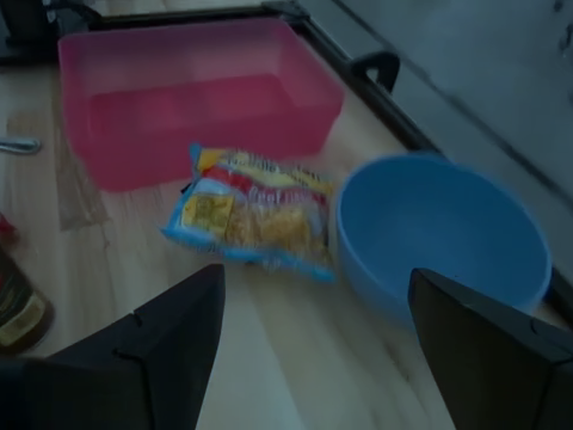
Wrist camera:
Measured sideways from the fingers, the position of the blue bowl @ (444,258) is 12.6 cm to the right.
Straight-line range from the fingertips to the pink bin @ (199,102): 40.5 cm.
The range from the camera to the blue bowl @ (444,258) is 33.1 cm.
